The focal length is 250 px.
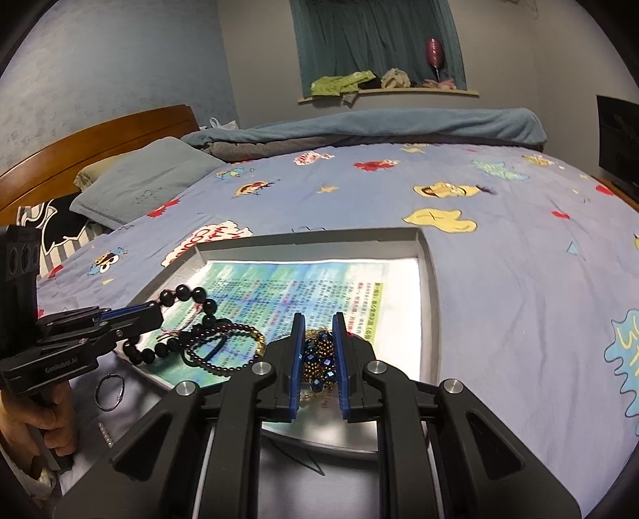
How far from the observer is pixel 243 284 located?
0.865ft

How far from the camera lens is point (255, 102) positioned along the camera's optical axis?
196.8cm

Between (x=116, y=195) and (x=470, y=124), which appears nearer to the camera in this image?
(x=116, y=195)

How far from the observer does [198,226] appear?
18.55 inches

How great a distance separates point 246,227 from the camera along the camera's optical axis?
40.5 cm

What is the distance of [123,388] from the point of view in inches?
6.10

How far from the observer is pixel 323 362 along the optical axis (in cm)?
10.8

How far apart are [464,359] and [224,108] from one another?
245.7cm

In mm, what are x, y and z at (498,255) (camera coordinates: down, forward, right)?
(-7, 205, 191)

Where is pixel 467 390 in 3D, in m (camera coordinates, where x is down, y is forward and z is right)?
(0.041, 0.061, 0.049)

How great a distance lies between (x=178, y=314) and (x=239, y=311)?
8.0 cm

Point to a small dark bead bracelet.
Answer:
(224, 347)

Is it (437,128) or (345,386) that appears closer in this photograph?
(345,386)

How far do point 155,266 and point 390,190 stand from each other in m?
0.44

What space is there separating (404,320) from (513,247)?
17.0 centimetres

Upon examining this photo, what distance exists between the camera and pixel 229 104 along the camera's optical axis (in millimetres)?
1890

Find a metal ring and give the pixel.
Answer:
(108, 391)

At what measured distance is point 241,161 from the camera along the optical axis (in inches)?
43.39

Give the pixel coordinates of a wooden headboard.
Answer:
(100,135)

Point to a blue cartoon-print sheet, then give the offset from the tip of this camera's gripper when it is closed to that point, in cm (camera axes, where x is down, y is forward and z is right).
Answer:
(518, 279), offset (-2.1, 4.0, 18.6)

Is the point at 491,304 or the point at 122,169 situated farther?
the point at 122,169
